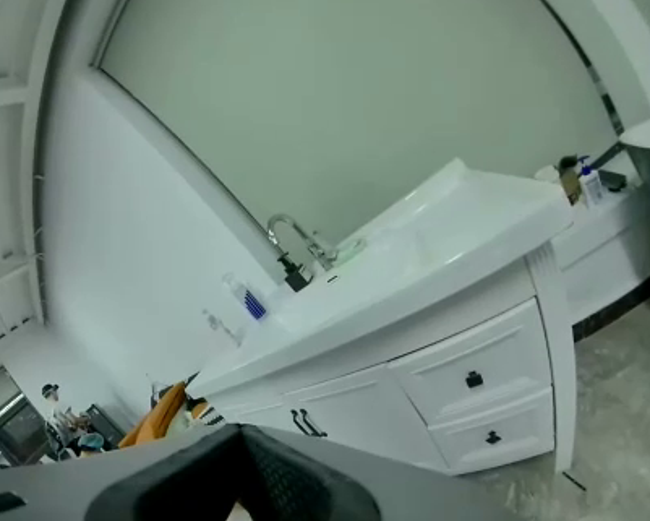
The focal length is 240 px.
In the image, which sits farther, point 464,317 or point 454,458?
point 454,458

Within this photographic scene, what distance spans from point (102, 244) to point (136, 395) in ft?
7.036

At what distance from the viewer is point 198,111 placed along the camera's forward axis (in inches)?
38.78

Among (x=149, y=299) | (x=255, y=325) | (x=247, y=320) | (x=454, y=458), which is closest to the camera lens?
(x=454, y=458)

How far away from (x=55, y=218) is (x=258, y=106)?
1.951 meters

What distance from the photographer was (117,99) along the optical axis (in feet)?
2.961

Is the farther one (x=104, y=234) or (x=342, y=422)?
(x=104, y=234)

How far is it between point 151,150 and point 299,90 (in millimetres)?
694

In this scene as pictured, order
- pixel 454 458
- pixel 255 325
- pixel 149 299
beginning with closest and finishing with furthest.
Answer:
pixel 454 458
pixel 255 325
pixel 149 299

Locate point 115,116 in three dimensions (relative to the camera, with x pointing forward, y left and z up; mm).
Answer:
(872, 956, 790)

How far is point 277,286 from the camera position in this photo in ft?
3.404

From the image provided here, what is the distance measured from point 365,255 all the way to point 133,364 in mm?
2403

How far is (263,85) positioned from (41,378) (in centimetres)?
464.5

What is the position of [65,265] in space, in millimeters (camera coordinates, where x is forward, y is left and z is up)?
(1462, 2349, 70)

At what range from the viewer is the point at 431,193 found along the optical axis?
73.8 cm

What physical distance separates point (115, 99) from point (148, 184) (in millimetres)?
543

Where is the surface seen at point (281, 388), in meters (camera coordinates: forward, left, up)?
(0.582, 0.101, -0.335)

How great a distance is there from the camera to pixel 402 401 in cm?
50.4

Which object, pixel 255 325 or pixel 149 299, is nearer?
pixel 255 325

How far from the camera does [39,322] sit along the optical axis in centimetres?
208.4

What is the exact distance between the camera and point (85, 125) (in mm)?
914

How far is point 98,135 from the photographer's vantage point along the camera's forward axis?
0.927 m

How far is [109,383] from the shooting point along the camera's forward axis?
7.579 feet
